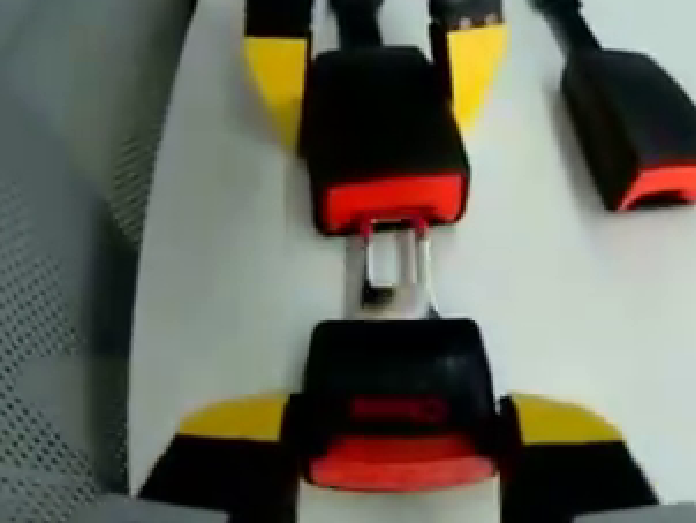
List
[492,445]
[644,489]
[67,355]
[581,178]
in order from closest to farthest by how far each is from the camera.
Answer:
1. [644,489]
2. [492,445]
3. [67,355]
4. [581,178]

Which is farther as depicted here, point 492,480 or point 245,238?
point 245,238

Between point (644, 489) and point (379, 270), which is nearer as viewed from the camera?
point (644, 489)

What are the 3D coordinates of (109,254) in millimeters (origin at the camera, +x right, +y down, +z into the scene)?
(-94, 0, 177)

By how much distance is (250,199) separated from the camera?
17.2 cm

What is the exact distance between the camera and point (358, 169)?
0.462ft

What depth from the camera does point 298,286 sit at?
0.157m

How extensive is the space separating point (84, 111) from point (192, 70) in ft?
0.181

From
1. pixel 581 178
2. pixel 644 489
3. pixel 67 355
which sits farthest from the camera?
pixel 581 178

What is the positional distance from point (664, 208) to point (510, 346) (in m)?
0.090

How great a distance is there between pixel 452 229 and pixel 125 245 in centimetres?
12.7

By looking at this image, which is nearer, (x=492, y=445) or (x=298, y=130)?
(x=492, y=445)

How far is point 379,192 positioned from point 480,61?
0.058 metres

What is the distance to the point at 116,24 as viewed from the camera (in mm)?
197

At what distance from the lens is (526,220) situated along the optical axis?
6.50 inches

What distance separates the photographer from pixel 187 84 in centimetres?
20.0

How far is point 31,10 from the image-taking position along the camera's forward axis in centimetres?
14.4

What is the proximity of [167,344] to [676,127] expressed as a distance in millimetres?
193

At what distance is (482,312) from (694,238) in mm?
96

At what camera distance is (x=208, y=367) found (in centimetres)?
14.6

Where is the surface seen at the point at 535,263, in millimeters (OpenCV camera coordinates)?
(64, 2, 158)

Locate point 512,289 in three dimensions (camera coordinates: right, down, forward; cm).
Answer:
(5.4, 1.0, 15.4)

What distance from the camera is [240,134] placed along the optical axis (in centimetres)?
18.6
